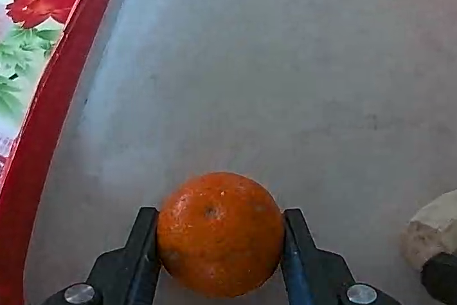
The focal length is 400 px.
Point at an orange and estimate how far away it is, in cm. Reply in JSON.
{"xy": [219, 225], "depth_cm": 9.8}
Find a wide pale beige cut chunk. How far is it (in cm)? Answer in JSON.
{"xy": [448, 225], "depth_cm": 11.7}
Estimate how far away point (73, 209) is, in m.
0.126
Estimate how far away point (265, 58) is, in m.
0.163
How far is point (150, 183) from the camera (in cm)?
13.4
